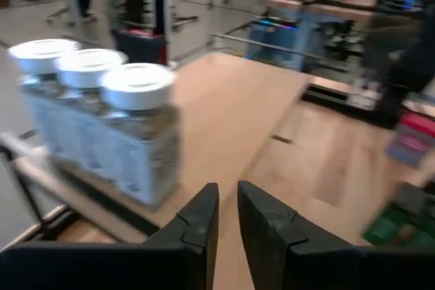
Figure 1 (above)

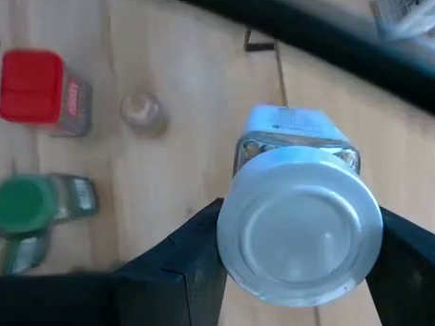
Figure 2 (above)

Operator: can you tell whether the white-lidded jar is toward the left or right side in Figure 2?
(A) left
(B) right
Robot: (B) right
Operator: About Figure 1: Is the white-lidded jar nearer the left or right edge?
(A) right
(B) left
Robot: (B) left
